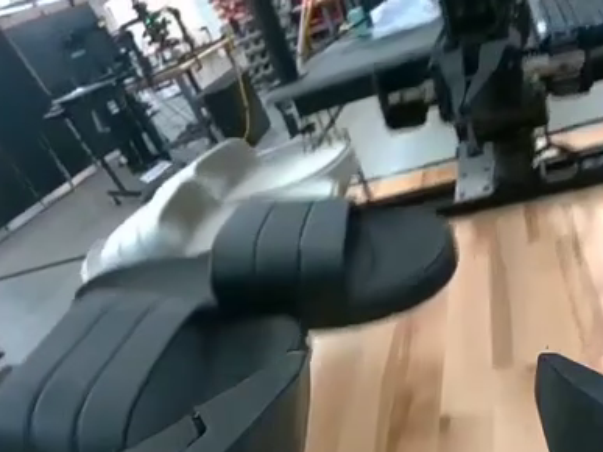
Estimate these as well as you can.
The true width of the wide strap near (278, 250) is 3.2 inches.
